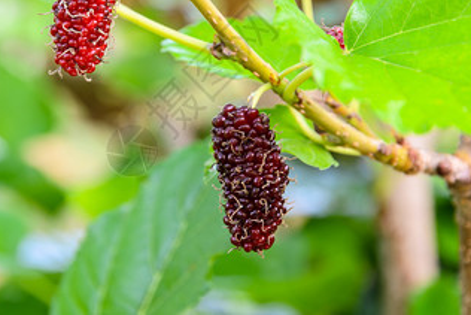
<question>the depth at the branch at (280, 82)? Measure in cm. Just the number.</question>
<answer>21.8</answer>
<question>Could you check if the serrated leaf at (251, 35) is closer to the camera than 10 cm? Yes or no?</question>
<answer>No</answer>
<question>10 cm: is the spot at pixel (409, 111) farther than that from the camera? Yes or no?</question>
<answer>Yes</answer>
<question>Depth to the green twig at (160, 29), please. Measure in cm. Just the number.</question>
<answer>21.9</answer>
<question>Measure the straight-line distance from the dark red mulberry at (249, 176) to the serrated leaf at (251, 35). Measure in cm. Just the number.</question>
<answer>3.9</answer>
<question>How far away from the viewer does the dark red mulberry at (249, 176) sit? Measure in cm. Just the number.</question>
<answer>21.6</answer>
